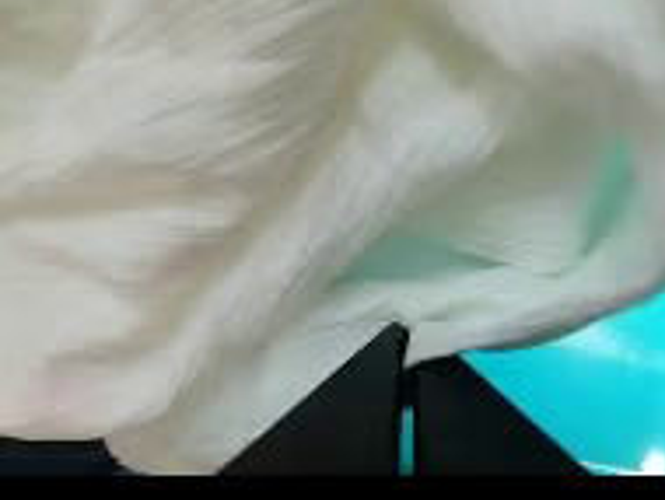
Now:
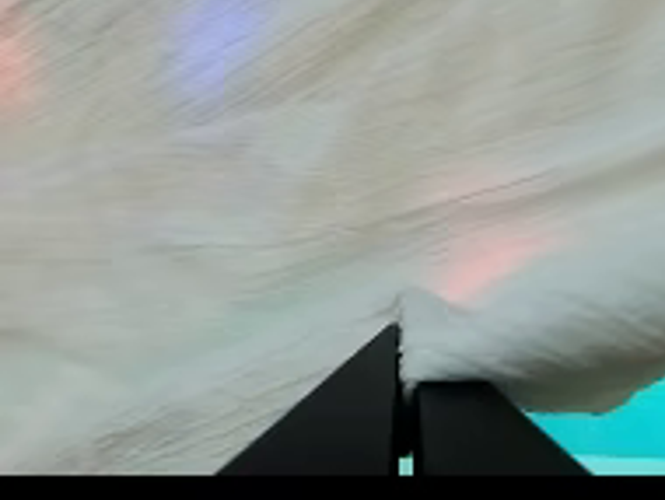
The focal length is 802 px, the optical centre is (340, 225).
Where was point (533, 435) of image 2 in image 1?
on the gripper
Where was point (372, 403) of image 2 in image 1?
on the gripper
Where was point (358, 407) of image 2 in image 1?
on the gripper
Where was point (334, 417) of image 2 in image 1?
on the gripper
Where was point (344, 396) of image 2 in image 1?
on the gripper
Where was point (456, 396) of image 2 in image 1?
on the gripper
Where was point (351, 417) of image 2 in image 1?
on the gripper
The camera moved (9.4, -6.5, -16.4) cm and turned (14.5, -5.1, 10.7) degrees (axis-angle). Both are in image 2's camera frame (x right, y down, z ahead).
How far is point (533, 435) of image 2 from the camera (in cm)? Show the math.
Same point in image 1: it moves with the camera, so can't triangulate
Estimated depth ≈ 11.4 cm
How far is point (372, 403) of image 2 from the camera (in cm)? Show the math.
Same point in image 1: it moves with the camera, so can't triangulate
Estimated depth ≈ 12.5 cm
